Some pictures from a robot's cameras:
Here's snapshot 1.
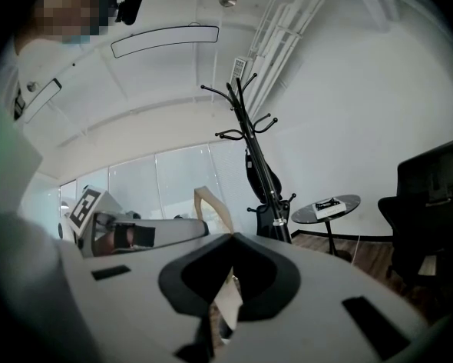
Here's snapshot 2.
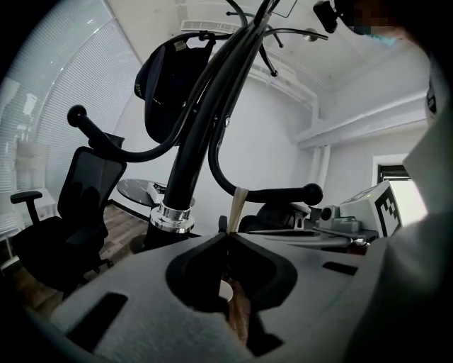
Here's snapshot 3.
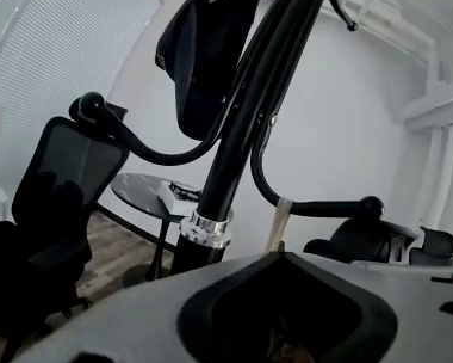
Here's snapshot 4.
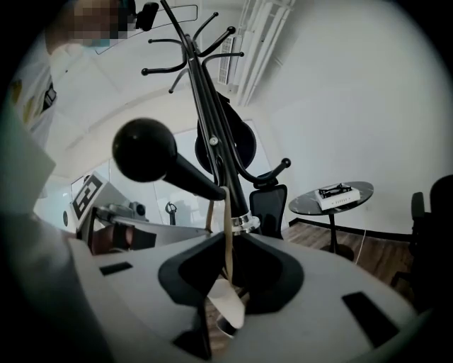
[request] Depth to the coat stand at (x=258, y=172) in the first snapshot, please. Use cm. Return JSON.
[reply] {"value_cm": 47}
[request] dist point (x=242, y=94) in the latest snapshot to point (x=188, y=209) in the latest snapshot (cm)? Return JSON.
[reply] {"value_cm": 246}
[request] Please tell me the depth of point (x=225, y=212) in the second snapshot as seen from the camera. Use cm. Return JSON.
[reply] {"value_cm": 154}
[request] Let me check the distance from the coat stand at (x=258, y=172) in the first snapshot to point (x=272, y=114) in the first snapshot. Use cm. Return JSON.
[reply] {"value_cm": 234}
